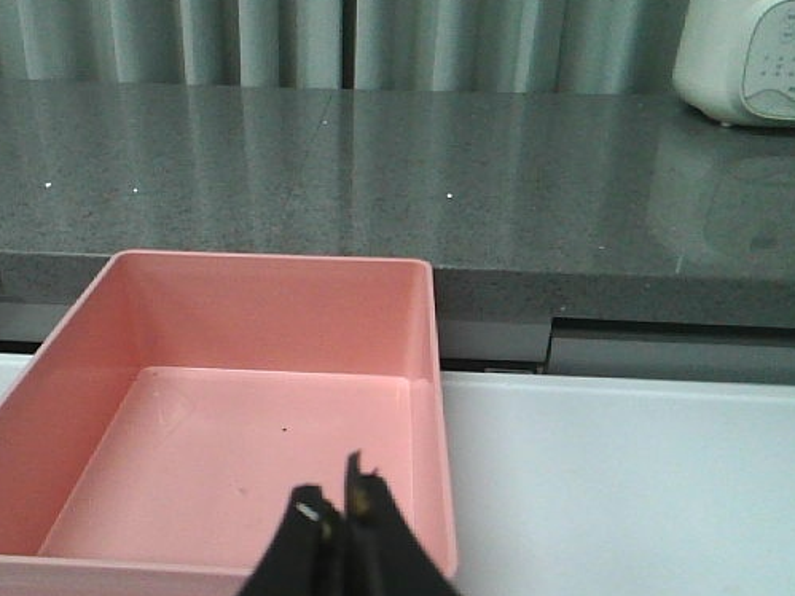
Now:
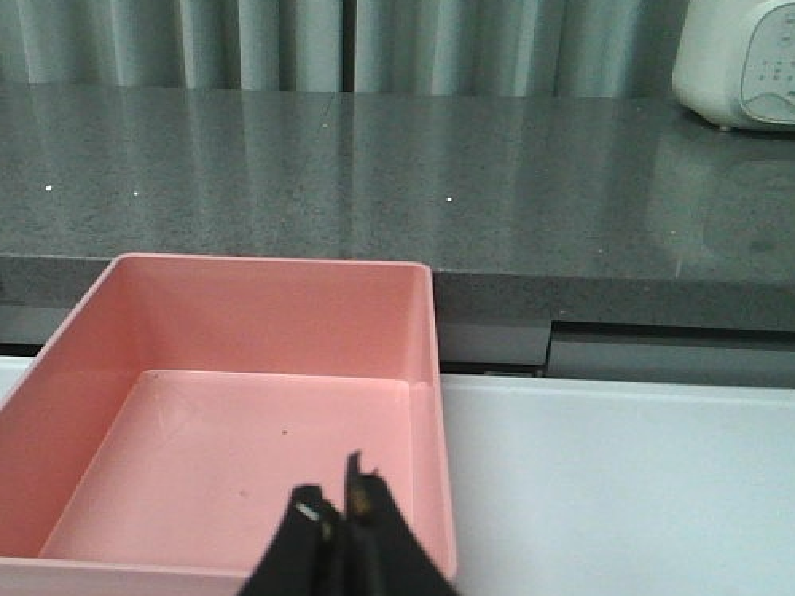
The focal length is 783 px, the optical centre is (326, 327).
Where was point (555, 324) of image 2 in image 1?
[556, 320]
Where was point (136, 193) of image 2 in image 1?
[135, 190]
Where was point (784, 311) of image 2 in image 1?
[786, 308]
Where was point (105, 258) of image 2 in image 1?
[105, 255]
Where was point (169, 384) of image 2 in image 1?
[168, 381]
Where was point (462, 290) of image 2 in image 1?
[463, 287]
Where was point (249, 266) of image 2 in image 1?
[249, 263]
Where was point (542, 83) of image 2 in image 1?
[543, 80]
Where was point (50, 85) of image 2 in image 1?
[49, 81]
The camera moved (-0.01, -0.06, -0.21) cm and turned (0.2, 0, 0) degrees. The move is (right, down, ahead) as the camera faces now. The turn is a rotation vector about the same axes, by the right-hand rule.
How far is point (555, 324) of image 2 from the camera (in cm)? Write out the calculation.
In image 1: (556, 320)
Lens distortion: small
Without the rotation = (556, 320) rotated by (-0.2, 0, 0) degrees = (556, 323)
Disparity in x = 556 − 555 = 1 px, too small to triangulate
Depth ≈ 62.8 cm
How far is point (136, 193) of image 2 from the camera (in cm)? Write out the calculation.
In image 1: (135, 190)
Lens distortion: small
Without the rotation = (135, 190) rotated by (-0.2, 0, 0) degrees = (135, 193)
Disparity in x = 135 − 136 = -1 px, too small to triangulate
Depth ≈ 74.5 cm
